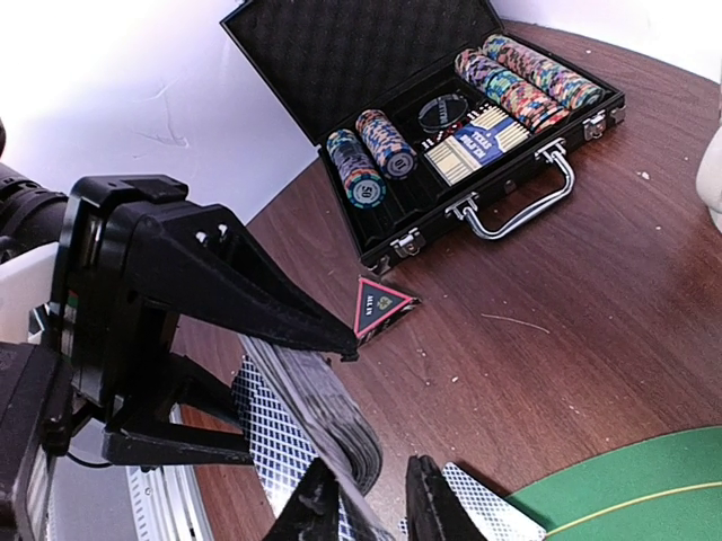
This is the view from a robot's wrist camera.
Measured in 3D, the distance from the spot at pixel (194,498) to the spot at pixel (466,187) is 0.41 m.
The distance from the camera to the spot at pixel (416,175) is 0.39 m.
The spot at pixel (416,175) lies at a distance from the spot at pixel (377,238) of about 0.10 m.
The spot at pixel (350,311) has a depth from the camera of 0.35 m.
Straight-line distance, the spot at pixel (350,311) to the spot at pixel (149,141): 0.38 m.
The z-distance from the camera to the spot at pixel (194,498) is 0.33 m.
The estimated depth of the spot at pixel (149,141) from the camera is 0.46 m.
